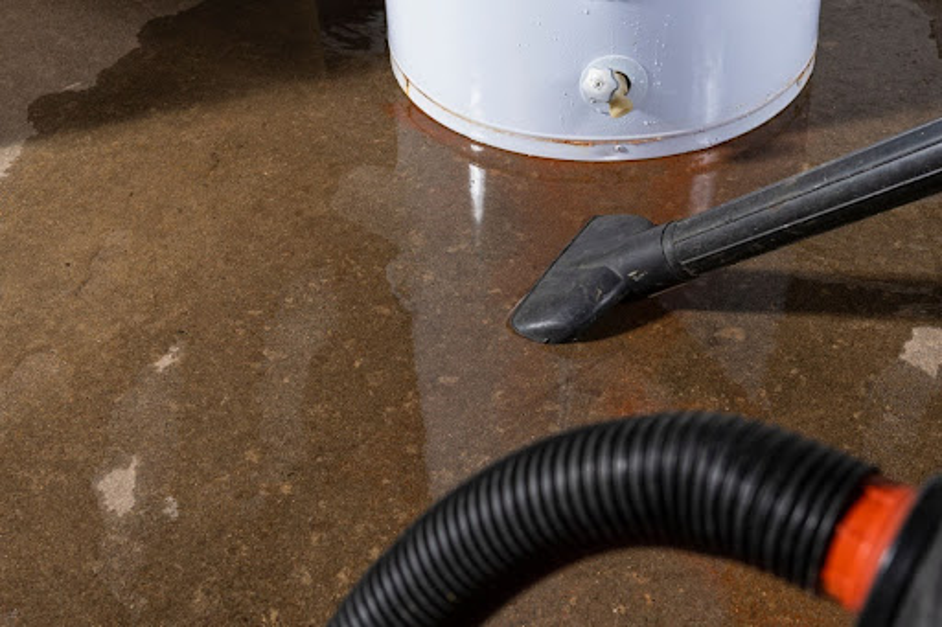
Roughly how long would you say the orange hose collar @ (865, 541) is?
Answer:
8 cm
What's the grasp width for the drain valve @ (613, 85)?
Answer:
6 cm
